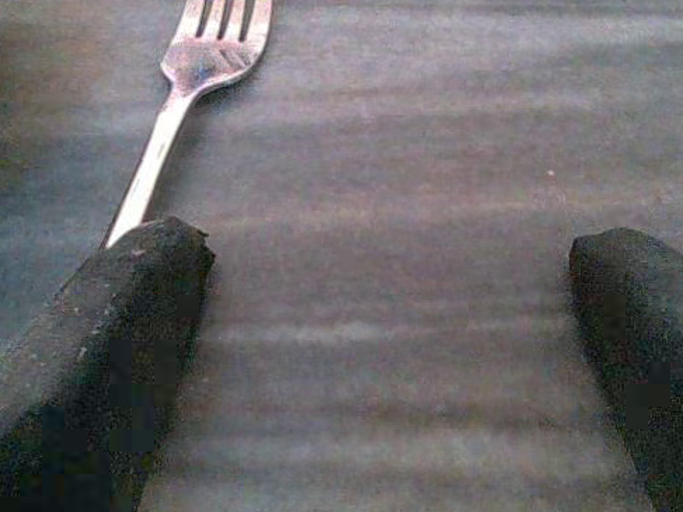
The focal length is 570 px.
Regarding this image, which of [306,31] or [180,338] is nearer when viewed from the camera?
[180,338]

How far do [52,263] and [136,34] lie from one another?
0.06m

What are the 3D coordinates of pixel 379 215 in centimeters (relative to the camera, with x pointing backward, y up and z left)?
(-10.2, 0.7, -0.7)

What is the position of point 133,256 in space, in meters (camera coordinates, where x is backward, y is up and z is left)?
(-0.082, 0.000, 0.030)

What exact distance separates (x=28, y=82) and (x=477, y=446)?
0.374ft

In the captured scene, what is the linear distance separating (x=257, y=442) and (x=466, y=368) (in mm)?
33

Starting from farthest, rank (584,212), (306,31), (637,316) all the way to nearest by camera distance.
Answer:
(306,31) > (584,212) > (637,316)

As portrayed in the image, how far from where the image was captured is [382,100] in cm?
11.7

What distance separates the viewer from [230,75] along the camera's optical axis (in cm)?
11.8

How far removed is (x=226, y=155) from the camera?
108mm

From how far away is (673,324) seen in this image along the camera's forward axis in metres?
0.07

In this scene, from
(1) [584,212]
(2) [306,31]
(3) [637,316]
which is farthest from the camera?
(2) [306,31]

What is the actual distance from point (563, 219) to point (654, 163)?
0.03 metres

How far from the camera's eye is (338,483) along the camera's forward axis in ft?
0.26

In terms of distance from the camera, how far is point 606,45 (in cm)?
12.9

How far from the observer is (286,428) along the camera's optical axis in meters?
0.08

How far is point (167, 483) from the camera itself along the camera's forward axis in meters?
0.08

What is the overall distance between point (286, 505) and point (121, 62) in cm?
9.8

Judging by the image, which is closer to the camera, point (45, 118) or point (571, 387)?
point (571, 387)

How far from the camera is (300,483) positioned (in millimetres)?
79

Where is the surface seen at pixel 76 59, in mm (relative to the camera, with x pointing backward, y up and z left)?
(-123, 44, 59)

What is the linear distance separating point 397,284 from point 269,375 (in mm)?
25

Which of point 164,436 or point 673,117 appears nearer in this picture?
point 164,436
